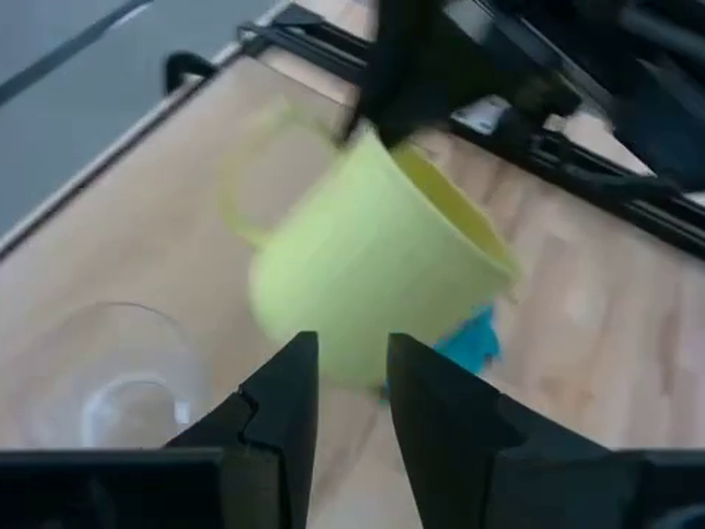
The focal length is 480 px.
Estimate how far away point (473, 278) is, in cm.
16.3
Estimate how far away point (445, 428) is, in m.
0.072
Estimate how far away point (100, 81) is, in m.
1.720
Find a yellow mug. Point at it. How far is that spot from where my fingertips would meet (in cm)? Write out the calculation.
Where the fingertips would meet: at (355, 352), depth ≈ 11.0 cm
Yellow mug: at (384, 259), depth ≈ 16.5 cm
Forward = object depth − fingertip depth = 16.5 − 11.0 = 5.5 cm
Right of the fingertips ≈ 1.5 cm
Down from the fingertips ≈ -2.2 cm
Distance = √(forward² + right² + down²) = √(5.5² + 1.5² + (-2.2)²) = 6.1 cm
